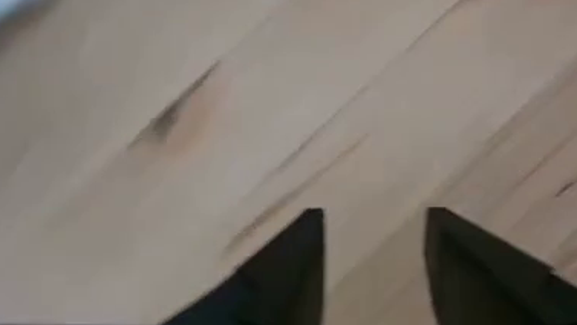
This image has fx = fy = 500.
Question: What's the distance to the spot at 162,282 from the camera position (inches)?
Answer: 7.1 inches

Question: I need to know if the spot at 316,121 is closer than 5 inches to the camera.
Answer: No

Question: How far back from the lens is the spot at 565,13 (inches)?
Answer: 7.0 inches

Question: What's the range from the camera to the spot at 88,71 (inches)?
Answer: 7.4 inches

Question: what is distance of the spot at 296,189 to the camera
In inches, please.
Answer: 7.0 inches

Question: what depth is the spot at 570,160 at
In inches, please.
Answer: 6.8 inches

